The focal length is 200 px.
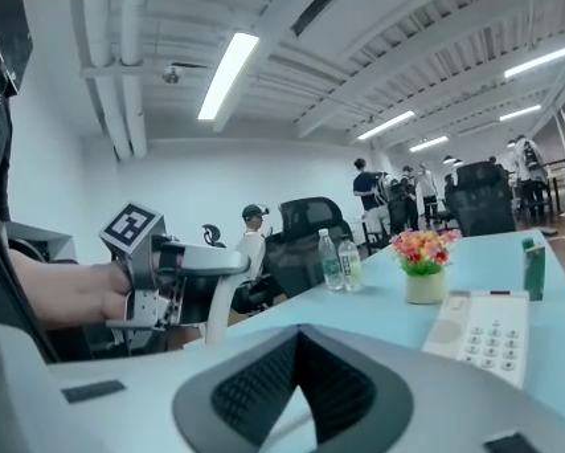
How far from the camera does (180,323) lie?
228mm

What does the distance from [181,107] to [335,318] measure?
318.8 cm

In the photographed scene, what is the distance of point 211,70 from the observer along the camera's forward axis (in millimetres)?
1687

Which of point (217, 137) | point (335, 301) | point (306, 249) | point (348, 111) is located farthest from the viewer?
point (348, 111)

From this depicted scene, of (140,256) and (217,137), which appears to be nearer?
(140,256)

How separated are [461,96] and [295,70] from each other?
3784mm

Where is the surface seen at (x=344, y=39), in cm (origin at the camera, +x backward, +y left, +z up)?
(-144.8, -56.3, 182.8)

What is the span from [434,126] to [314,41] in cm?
402.3

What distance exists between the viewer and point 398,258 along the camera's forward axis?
454 millimetres

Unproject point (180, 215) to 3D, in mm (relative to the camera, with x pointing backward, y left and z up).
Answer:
(-2610, 1391, 147)

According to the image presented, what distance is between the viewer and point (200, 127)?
9.139ft

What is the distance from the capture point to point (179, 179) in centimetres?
263.6

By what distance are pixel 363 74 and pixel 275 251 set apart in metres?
2.98

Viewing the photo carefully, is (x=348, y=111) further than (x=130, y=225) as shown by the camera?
Yes

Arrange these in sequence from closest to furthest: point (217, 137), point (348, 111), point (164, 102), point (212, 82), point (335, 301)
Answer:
point (335, 301) → point (212, 82) → point (164, 102) → point (217, 137) → point (348, 111)

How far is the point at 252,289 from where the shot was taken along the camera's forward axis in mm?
1918

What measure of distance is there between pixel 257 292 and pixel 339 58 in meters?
2.60

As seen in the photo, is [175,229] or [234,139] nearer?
[175,229]

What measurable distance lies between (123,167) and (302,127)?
2.98 metres

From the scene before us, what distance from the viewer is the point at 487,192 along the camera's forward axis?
935 millimetres

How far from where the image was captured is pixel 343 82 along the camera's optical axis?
2.64 metres

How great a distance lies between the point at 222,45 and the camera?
166.0 centimetres

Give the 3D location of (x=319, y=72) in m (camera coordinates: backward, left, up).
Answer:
(-2.350, -0.480, 2.166)
